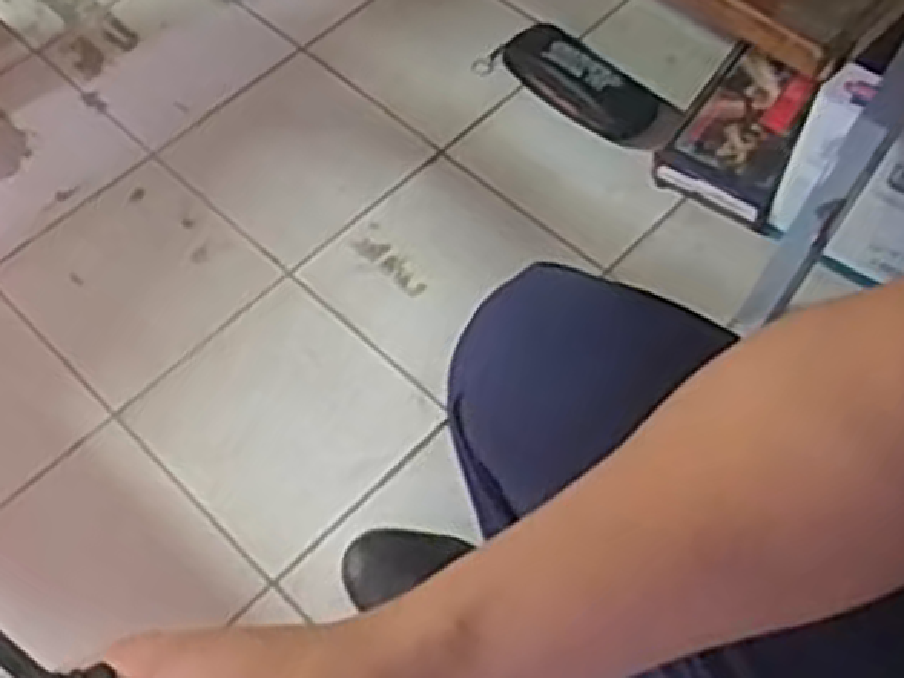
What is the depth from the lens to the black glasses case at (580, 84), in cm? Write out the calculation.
Edge pixels: (511, 38), (648, 131)
Actual size across the line of sight ~ 16.8 cm
Apparent size = sqrt((648 - 511)**2 + (131 - 38)**2) = 166 px
Focal length ~ 1190 px
Distance from the camera = focal length * actual size / apparent size = 1190 * 16.8 / 166 = 120.4 cm
